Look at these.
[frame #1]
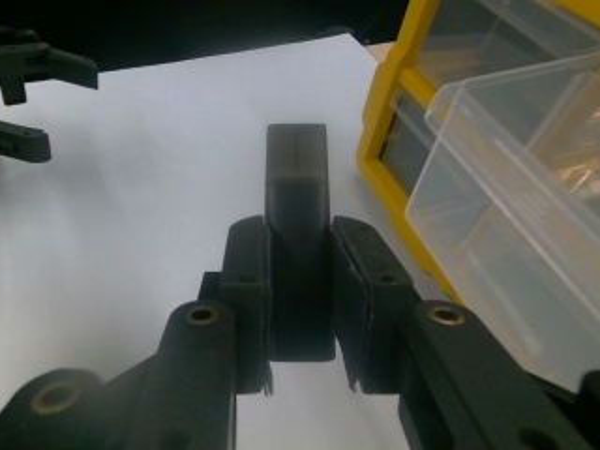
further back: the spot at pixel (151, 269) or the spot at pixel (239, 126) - The spot at pixel (239, 126).
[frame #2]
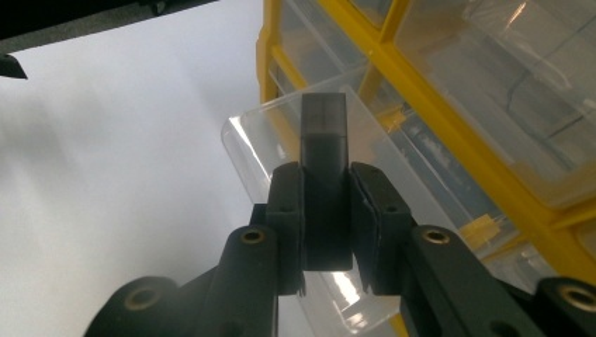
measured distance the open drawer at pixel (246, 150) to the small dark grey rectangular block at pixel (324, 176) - 6.9 cm.
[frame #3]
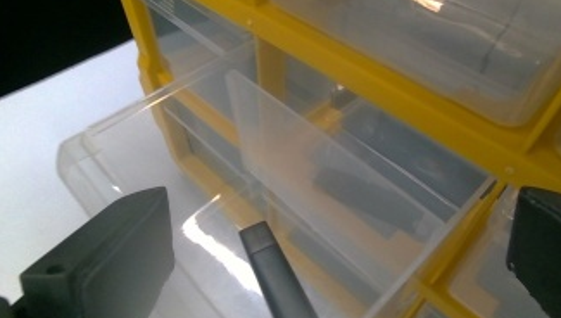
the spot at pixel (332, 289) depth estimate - 27.6 cm.
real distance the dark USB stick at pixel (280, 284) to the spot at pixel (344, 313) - 12.2 cm.
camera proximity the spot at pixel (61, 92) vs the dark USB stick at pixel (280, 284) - The dark USB stick at pixel (280, 284).
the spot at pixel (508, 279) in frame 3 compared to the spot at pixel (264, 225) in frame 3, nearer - The spot at pixel (508, 279) in frame 3.
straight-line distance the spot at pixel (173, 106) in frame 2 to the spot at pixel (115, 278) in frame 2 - 21.7 cm.
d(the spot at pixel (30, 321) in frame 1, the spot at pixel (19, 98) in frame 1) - 18.5 cm.
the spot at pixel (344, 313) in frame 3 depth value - 27.3 cm.
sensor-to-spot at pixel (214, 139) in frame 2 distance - 38.1 cm.
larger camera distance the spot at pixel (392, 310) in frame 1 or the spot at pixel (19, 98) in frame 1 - The spot at pixel (19, 98) in frame 1.
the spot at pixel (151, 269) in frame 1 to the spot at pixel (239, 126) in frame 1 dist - 19.2 cm.
